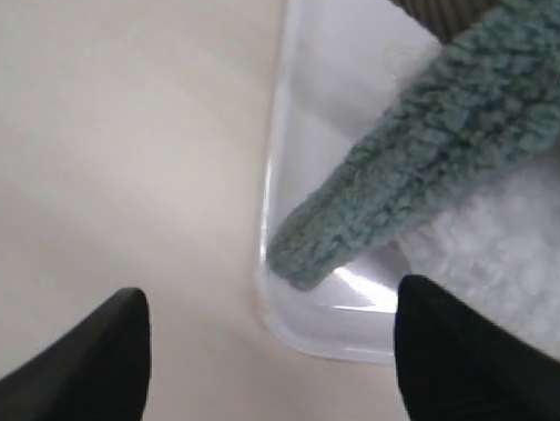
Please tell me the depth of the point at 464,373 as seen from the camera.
About 8.8 cm.
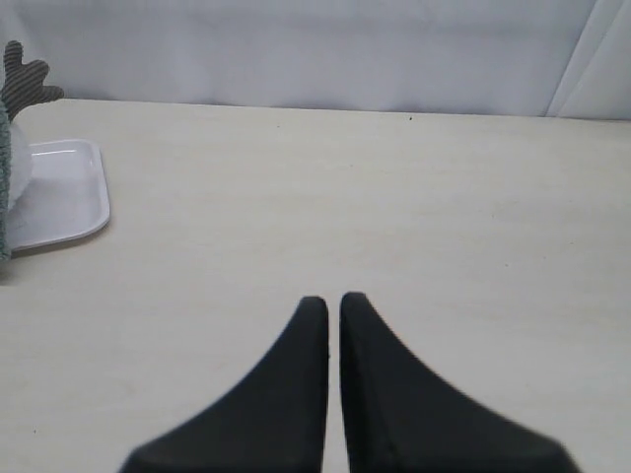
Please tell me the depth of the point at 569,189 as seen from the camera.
About 55.7 cm.
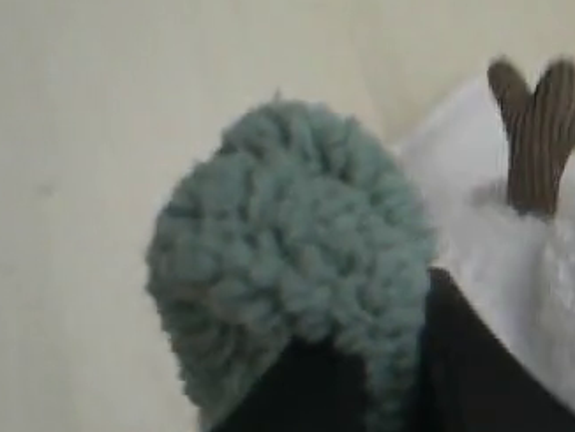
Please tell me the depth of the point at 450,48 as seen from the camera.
About 49.3 cm.
